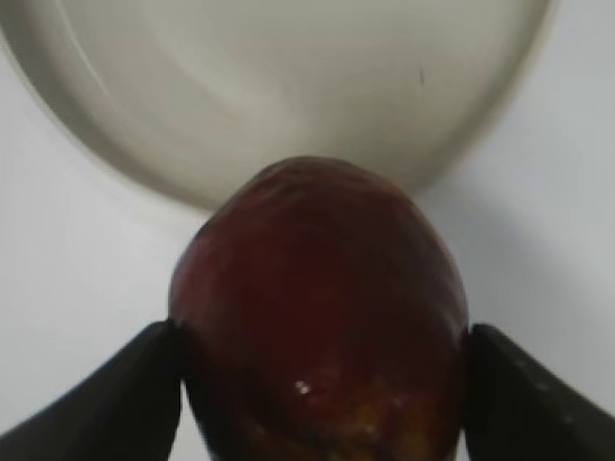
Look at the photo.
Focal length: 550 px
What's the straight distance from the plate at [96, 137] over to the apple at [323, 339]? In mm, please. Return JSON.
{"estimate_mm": 155}
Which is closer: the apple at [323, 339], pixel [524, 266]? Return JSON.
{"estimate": "apple at [323, 339]"}
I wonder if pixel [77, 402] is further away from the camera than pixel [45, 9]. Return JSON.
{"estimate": false}
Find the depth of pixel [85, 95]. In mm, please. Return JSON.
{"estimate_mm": 212}
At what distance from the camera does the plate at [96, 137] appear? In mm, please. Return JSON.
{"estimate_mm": 211}
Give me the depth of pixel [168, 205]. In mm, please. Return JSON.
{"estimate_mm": 214}
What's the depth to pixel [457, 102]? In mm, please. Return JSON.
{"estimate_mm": 211}
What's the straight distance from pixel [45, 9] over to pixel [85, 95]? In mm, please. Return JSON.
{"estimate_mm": 36}
